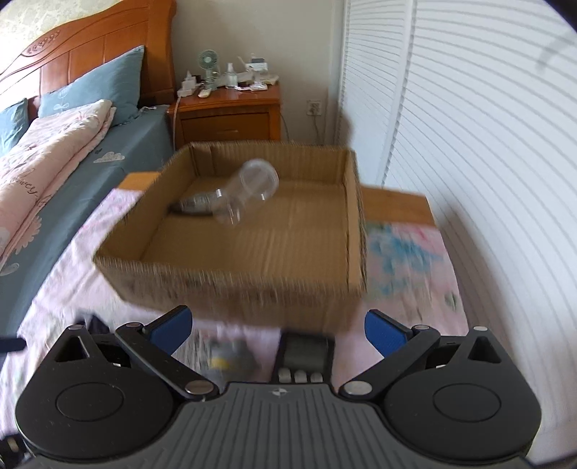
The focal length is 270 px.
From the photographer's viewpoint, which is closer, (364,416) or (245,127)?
(364,416)

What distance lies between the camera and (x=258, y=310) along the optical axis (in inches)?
8.88

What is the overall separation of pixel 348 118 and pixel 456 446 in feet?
4.414

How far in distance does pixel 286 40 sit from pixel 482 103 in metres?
1.157

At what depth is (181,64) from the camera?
108.8 centimetres

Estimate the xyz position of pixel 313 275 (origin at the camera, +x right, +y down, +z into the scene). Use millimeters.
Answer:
(36, 29, 280)

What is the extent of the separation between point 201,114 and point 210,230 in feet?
2.855

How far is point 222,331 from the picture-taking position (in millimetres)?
253

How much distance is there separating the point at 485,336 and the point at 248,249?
0.264m

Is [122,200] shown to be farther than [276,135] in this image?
No

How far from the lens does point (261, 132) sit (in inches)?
41.96

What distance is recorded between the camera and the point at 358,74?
94.1cm

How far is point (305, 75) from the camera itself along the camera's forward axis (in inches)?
47.71

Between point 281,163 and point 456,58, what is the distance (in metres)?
0.399

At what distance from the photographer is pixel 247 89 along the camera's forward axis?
41.45 inches

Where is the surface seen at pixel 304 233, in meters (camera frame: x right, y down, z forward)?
(0.031, -0.017, 0.325)

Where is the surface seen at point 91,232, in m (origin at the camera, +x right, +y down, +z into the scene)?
(-0.303, -0.025, 0.358)

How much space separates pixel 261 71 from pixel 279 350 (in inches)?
46.88

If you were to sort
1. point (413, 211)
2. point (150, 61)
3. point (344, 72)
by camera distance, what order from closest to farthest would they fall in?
point (413, 211) < point (150, 61) < point (344, 72)

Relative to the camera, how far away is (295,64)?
116.3cm

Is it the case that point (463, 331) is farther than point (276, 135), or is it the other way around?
point (276, 135)

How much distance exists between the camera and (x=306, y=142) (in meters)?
1.511

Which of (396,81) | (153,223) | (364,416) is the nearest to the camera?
(364,416)
